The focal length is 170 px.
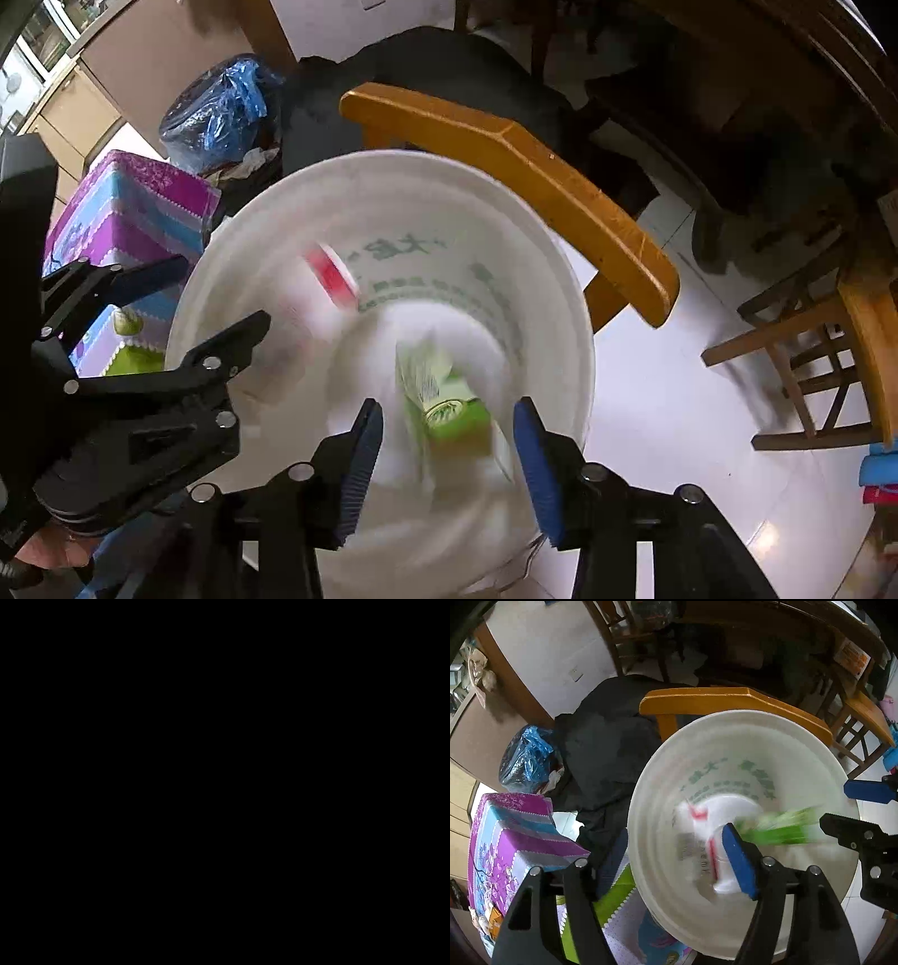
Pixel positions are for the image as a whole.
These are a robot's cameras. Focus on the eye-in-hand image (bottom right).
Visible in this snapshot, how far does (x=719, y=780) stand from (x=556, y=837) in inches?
16.85

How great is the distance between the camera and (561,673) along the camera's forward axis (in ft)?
2.230

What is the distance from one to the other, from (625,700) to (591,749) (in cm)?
33.7

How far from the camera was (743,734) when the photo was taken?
0.196 m

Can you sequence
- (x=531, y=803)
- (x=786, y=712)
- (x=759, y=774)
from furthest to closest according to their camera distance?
(x=531, y=803) → (x=759, y=774) → (x=786, y=712)

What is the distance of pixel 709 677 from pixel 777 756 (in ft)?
2.557

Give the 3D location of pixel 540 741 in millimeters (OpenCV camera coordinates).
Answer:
(-625, -205, 589)

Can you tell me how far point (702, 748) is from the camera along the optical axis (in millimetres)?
205

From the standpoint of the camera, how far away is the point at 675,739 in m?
0.164

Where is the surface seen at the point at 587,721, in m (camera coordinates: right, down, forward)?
(-0.434, -0.318, 0.718)

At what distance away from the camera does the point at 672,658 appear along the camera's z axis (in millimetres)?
1199

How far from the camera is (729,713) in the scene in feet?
0.541

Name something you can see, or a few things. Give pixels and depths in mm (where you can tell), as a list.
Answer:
- dark cloth (607,758): 630 mm
- white bucket (663,769): 177 mm
- blue plastic bag (525,760)
- green toothpaste box (783,828)

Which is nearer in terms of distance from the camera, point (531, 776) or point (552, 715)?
point (531, 776)

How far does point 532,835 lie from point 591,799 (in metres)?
0.407

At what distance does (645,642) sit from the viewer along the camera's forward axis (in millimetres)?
1010

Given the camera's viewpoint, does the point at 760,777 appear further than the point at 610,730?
No

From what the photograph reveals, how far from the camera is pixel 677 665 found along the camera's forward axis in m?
1.145
